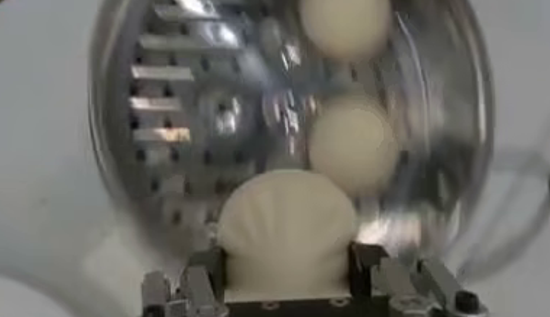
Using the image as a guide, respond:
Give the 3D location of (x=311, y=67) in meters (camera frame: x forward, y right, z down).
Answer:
(0.376, 0.029, -0.072)

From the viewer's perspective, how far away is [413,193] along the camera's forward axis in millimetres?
385

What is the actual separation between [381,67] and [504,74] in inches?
15.18

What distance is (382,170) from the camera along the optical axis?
0.363 m

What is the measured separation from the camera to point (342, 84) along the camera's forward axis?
15.05 inches

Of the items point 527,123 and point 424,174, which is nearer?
point 424,174

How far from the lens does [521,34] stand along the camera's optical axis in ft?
2.304

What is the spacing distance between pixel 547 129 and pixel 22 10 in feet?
2.315

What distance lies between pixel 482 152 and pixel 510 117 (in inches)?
14.73

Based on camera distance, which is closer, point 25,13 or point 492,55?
point 25,13

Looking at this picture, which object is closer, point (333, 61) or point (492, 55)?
point (333, 61)

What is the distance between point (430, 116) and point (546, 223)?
372mm

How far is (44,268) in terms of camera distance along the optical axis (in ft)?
1.489

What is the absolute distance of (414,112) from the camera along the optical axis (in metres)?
0.391

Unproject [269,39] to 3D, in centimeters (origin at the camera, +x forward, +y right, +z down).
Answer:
(36.7, -0.4, -9.2)

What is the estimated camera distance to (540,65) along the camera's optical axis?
2.335ft

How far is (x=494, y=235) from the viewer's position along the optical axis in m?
0.666
